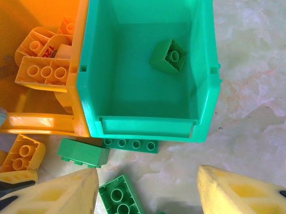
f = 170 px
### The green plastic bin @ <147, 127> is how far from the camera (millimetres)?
approximately 174 millimetres

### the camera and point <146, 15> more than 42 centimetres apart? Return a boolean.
false

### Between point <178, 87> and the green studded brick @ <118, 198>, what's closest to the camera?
the green studded brick @ <118, 198>

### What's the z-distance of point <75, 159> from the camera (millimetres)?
approximately 184 millimetres

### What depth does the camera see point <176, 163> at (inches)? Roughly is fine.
approximately 8 inches

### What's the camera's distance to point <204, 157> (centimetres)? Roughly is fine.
approximately 20 centimetres

